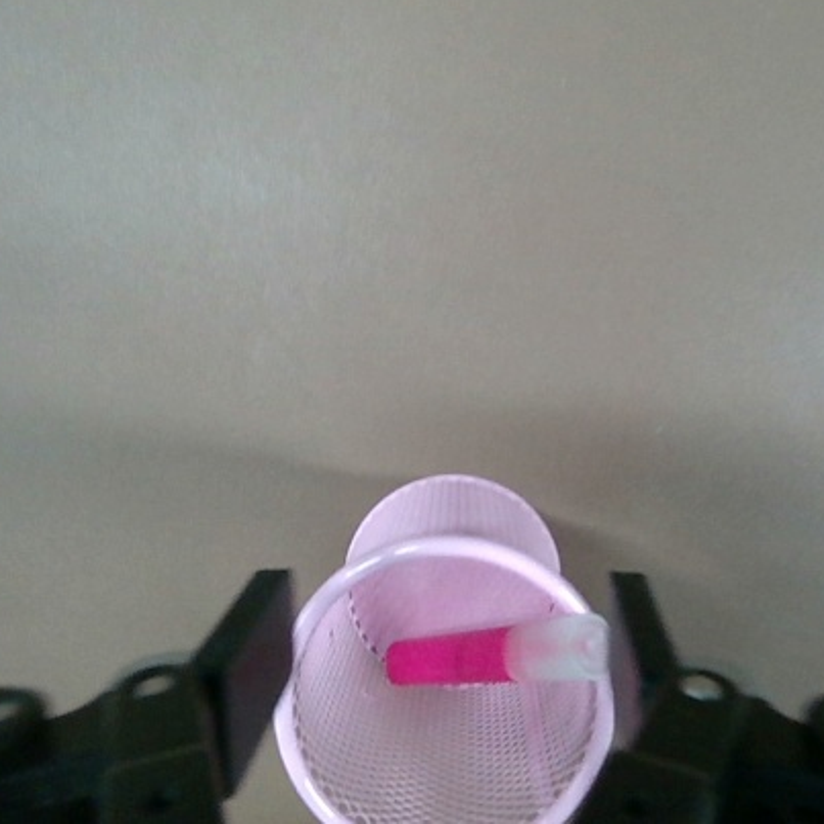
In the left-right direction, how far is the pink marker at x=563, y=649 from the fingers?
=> right 27 millimeters
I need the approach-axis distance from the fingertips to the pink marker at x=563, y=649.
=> 38 millimeters
